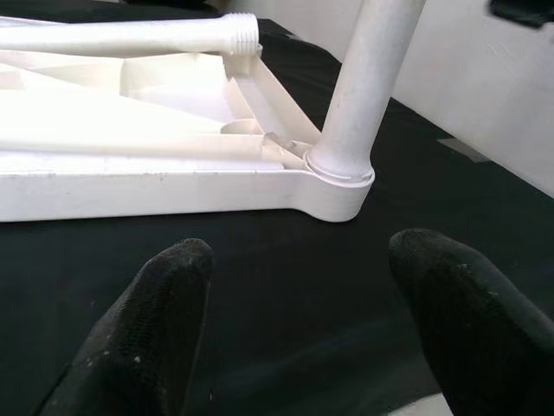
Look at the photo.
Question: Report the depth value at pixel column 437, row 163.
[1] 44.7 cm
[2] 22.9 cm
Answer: 1

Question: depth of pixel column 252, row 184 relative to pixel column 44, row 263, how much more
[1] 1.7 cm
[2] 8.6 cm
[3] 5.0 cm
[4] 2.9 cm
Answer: 3

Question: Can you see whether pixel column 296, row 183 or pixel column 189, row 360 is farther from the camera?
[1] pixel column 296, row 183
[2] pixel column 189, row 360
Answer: 1

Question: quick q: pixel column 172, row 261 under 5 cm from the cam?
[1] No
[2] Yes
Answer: 1

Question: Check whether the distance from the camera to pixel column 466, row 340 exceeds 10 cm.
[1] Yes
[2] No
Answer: 2

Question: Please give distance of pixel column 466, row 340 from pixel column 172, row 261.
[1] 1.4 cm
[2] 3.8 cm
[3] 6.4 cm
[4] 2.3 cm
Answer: 3

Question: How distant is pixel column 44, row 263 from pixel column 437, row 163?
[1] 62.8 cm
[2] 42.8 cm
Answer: 2

